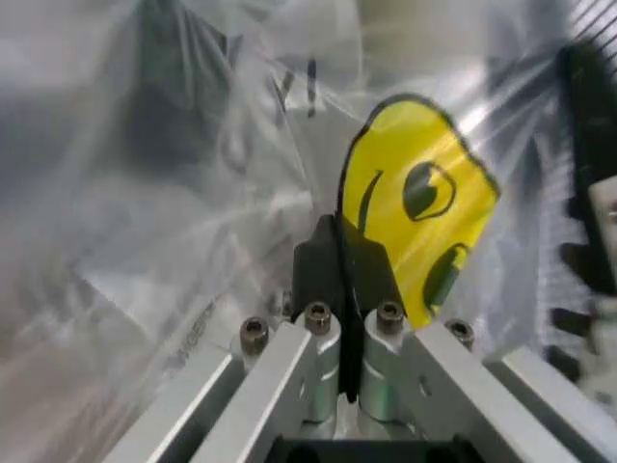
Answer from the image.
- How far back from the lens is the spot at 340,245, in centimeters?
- around 12.3 cm
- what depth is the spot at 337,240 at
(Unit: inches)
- around 5.0 in
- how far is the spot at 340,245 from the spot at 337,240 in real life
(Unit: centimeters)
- around 0.4 cm
